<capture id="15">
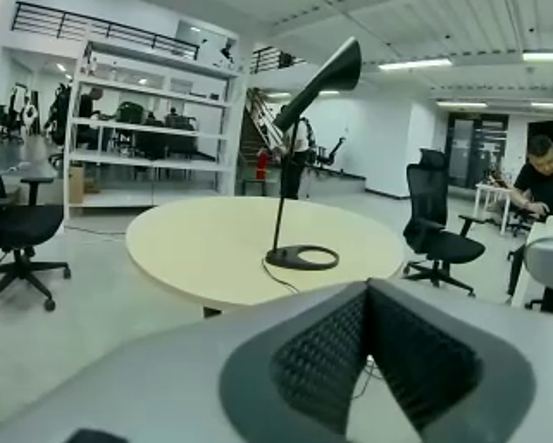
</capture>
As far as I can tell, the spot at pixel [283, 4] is 2.85 metres from the camera.
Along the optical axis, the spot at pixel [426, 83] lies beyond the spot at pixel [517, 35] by 2.47 metres.
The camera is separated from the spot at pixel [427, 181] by 1.91 metres.
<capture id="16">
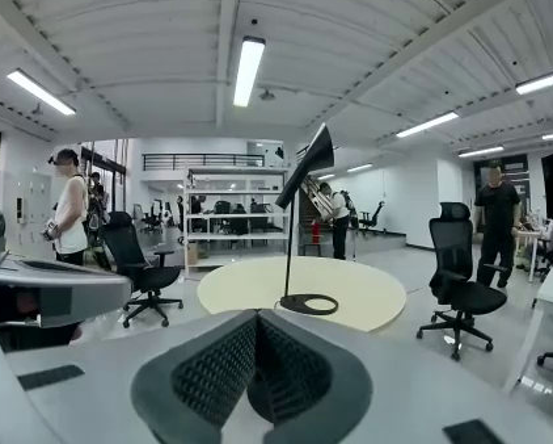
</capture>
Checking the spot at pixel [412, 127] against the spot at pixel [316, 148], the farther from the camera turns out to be the spot at pixel [412, 127].
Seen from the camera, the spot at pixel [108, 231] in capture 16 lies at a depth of 1.61 metres.
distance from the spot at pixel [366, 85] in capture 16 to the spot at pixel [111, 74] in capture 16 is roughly 3.49 metres
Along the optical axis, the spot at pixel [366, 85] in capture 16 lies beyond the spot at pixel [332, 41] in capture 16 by 0.66 metres.
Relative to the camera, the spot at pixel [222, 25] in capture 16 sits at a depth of 1.22 metres.
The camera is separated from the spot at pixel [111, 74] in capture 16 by 1.65 metres.
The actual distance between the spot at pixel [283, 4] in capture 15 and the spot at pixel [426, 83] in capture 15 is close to 3.41 metres.
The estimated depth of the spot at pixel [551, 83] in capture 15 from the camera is 2.54 metres.
